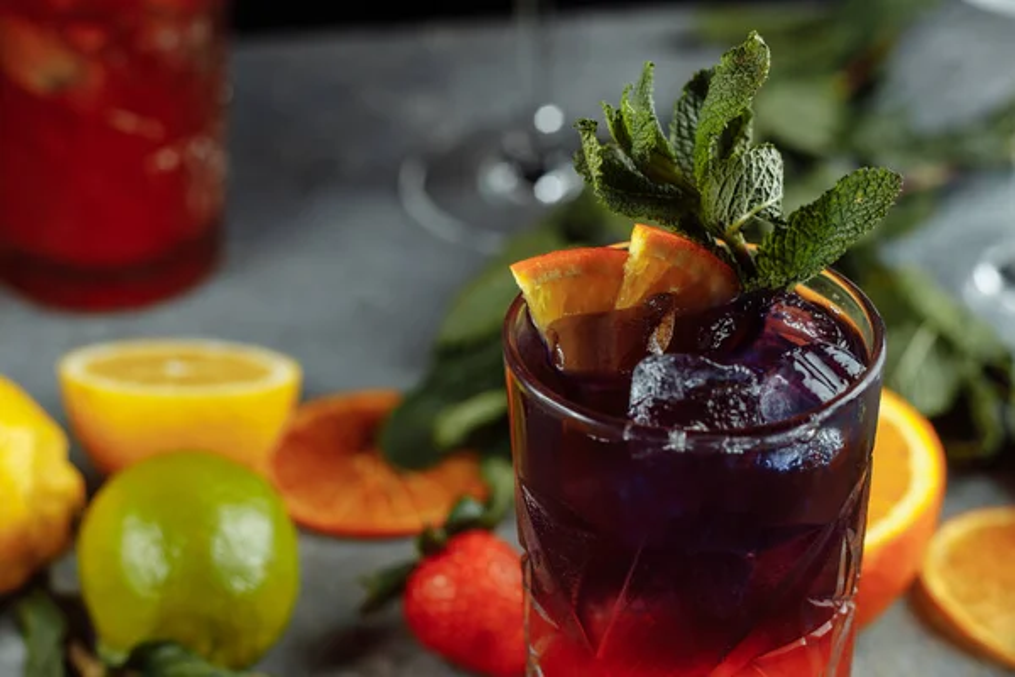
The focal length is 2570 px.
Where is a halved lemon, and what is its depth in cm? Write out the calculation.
Position in the image: (178, 400)
Edges: (63, 398), (298, 398)
Span in the image = 298 - 63 = 235 px
Real span: about 6.8 cm
Distance = focal length * real span / span in the image = 2570 * 6.8 / 235 = 74.4 cm
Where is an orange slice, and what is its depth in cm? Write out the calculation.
Position in the image: (899, 505)
Edges: (870, 621), (914, 408)
Span in the image = sqrt((914 - 870)^2 + (621 - 408)^2) = 217 px
Real span: about 5.6 cm
Distance = focal length * real span / span in the image = 2570 * 5.6 / 217 = 66.3 cm
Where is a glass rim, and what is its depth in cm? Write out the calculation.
Position in the image: (706, 435)
Edges: (533, 398), (878, 378)
Span in the image = sqrt((878 - 533)^2 + (398 - 378)^2) = 346 px
Real span: about 7.1 cm
Distance = focal length * real span / span in the image = 2570 * 7.1 / 346 = 52.7 cm
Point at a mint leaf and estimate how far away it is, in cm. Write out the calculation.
Position in the image: (824, 229)
Edges: (750, 286), (897, 175)
Span in the image = sqrt((897 - 750)^2 + (286 - 175)^2) = 184 px
Real span: about 3.8 cm
Distance = focal length * real span / span in the image = 2570 * 3.8 / 184 = 53.1 cm
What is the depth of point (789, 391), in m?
0.53
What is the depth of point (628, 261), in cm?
54.3
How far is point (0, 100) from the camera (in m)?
0.81
